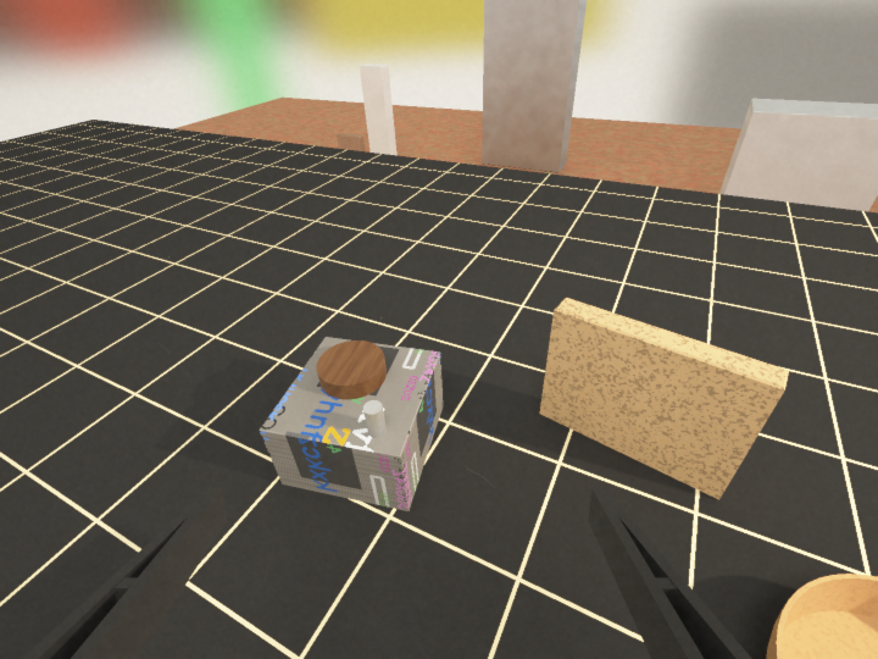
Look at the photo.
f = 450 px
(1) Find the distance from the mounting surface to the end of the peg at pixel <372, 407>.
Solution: 0.5 inches
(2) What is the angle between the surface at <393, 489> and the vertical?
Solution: 0°
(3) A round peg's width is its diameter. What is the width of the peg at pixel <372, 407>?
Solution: 0.3 inches
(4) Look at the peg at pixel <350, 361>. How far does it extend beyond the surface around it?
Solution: 0.3 inches
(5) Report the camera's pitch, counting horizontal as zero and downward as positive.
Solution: 38°
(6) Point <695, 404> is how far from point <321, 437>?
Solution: 5.7 inches
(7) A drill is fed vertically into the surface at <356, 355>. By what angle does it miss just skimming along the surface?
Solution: 90°
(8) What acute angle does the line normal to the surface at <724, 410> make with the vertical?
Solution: 90°
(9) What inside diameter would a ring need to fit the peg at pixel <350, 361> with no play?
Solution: 1.2 inches
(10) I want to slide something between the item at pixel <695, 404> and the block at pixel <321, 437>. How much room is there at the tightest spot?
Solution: 2.0 inches
